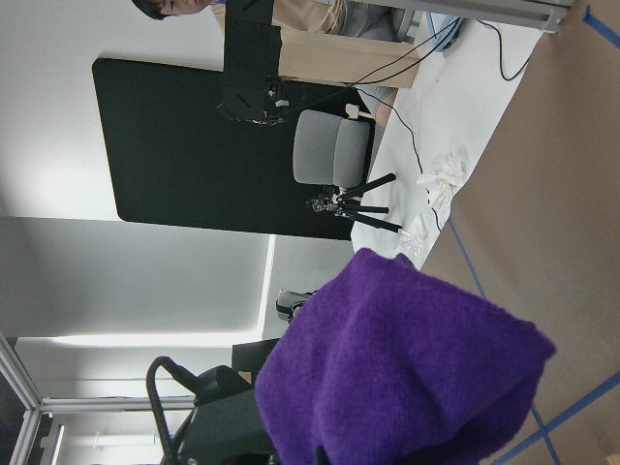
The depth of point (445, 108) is 111.5 centimeters.
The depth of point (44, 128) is 285.1 centimeters.
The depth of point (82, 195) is 321.6 centimeters.
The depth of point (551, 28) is 57.6 centimeters.
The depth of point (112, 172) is 305.1 centimeters.
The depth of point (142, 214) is 329.6 centimeters.
